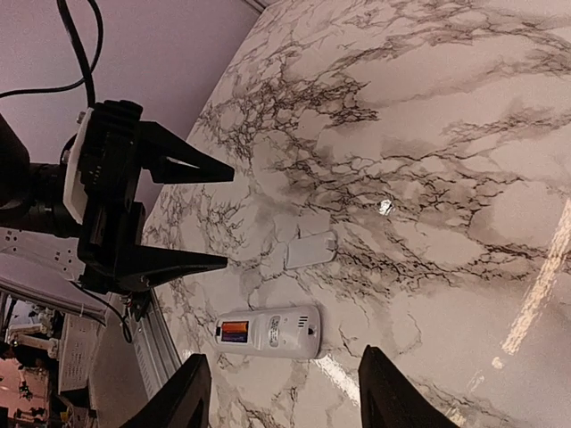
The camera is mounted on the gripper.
Along the camera's viewing axis, the orange-copper battery @ (235, 335) is 29.0cm out.
The camera sees the point at (164, 287) at a depth of 51.2cm.
The front-to-back separation from the point at (57, 176) back to the point at (86, 321) is 59.4cm.
Along the camera's viewing axis, the point at (315, 231) is 28.9cm out.
